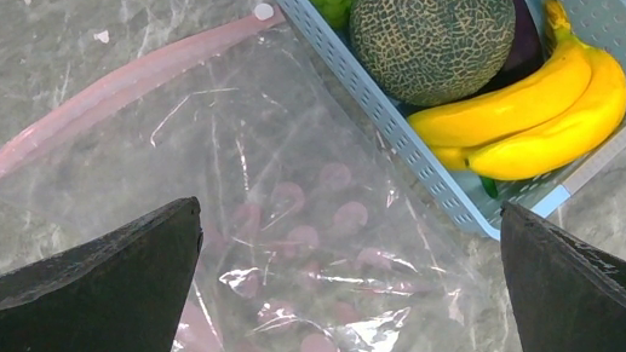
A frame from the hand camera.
Prompt: What's the approach distance from the fingertips to the netted melon? I need it in cm. Round it.
Response: 20 cm

Prompt: Does reaching the perforated light blue basket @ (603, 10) mean moving the hand left or right?
Response: right

Prompt: which way to nudge the arm for the netted melon, left or right
Response: right

